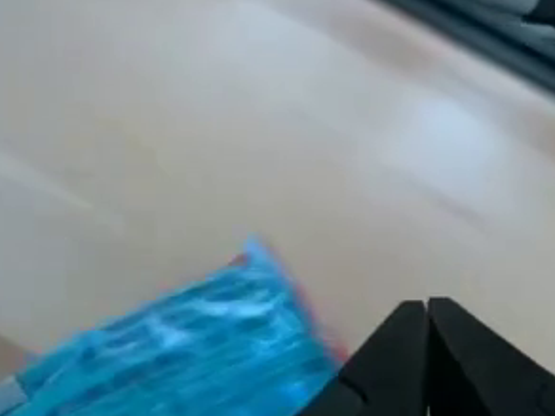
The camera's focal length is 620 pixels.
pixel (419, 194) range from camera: 6 inches.
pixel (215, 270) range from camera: 5 inches.
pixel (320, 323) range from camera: 5 inches.
